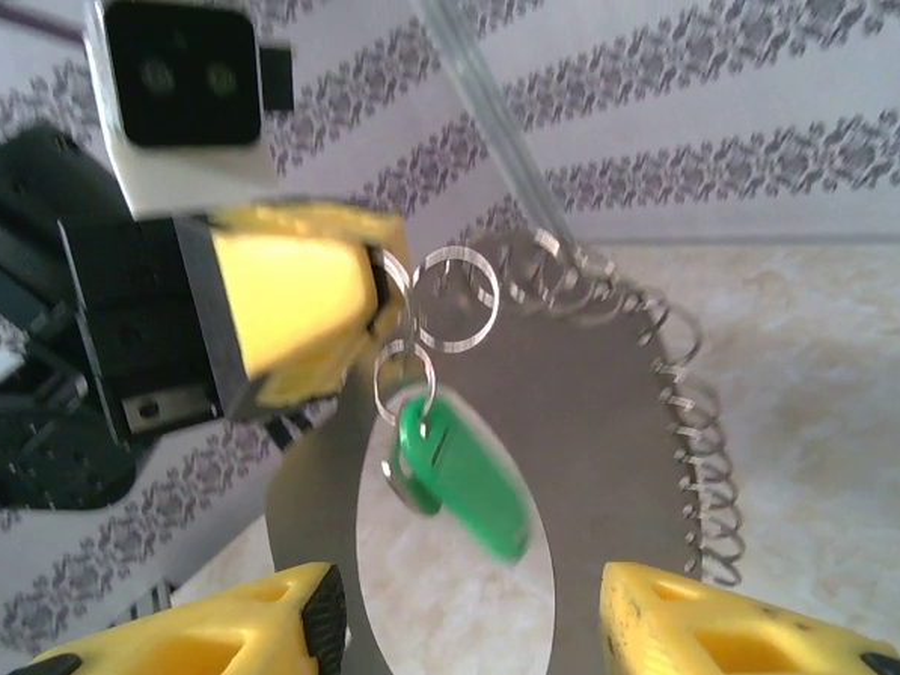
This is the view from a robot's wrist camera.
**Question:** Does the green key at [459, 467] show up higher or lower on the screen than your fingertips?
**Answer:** higher

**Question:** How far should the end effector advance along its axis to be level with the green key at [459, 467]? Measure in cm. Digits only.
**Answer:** 4.1

